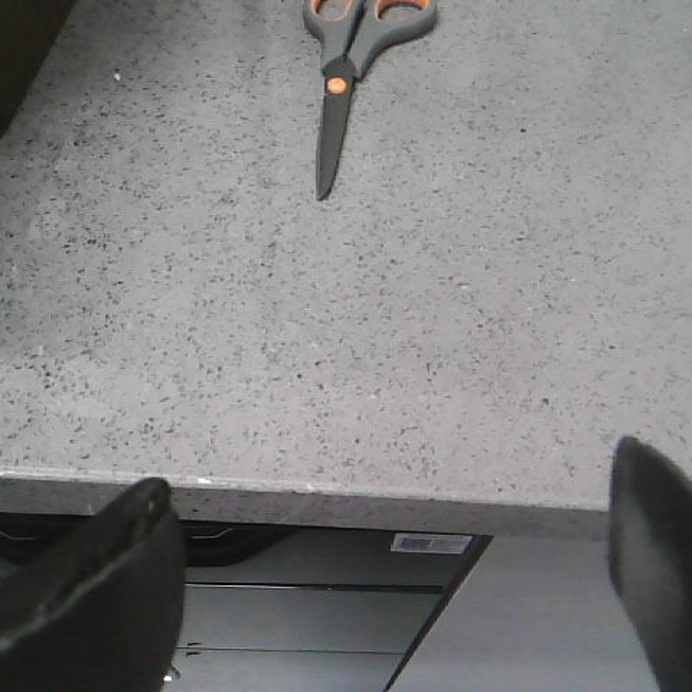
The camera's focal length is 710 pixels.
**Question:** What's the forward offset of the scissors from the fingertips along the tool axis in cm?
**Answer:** Approx. 35.7cm.

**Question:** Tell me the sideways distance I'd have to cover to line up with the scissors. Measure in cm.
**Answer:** My estimate is 2.5cm left.

